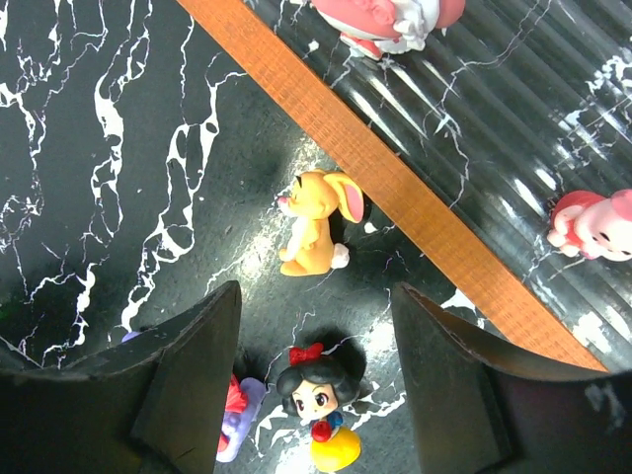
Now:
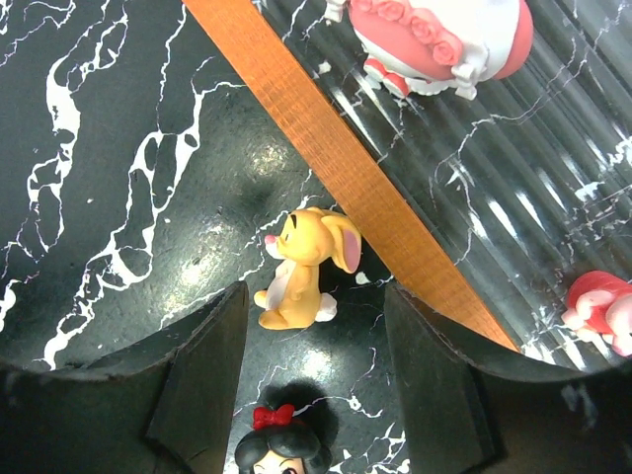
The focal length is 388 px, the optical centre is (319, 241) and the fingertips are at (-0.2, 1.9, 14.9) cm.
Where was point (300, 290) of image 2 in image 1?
[313, 241]
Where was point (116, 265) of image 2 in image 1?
[166, 241]
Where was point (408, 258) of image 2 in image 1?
[408, 208]
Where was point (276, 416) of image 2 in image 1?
[307, 353]
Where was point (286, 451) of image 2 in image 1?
[317, 379]
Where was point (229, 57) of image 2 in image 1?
[229, 50]
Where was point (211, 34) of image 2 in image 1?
[212, 33]
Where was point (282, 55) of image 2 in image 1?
[271, 40]
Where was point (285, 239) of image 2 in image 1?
[295, 198]
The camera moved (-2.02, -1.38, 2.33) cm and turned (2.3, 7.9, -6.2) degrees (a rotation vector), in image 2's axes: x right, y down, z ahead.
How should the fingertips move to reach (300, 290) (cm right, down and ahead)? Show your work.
Same point in image 1: (313, 241)
Lens distortion: small
Corrected for the turn = (313, 241) rotated by (-2.3, -7.9, 6.2) degrees = (258, 253)
Disparity in x = 258 - 300 = -42 px
Pixels from centre = 258 - 319 = -61 px
Depth = (focal length * move right - pixels from centre * move ahead) / disparity = (388 * (-2.02) - (-61) * 2.33) / (-42) = (-783.76 - (-142.13)) / (-42) = -641.63 / (-42) = 15.3 cm
Right of the camera = (x - centre x) * depth / focal length = (300 - 319) * 15.3 / 388 = -0.7 cm
Down from the camera = (y - centre y) * depth / focal length = (290 - 241) * 15.3 / 388 = 1.9 cm
From the fingertips = (right, down, depth) - fingertips = (-0.7, 1.9, 15.3) - (-0.2, 1.9, 14.9) = (-0.5, 0.0, 0.4) cm
Between the fingers? yes
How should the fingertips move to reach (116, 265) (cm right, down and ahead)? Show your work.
Same point in image 1: (166, 241)
Lens distortion: small
Corrected for the turn = (166, 241) rotated by (-2.3, -7.9, 6.2) degrees = (100, 236)
Disparity in y = 236 - 265 = -29 px
Pixels from centre = 236 - 241 = -5 px
Depth = (focal length * move down - pixels from centre * move ahead) / disparity = (388 * (-1.38) - (-5) * 2.33) / (-29) = (-535.44 - (-11.65)) / (-29) = -523.79 / (-29) = 18.1 cm
Right of the camera ~ -9.7 cm
Down from the camera ~ 1.1 cm
From the fingertips = (right, down, depth) - fingertips = (-9.7, 1.1, 18.1) - (-0.2, 1.9, 14.9) = (-9.5, -0.8, 3.2) cm
Between the fingers? no
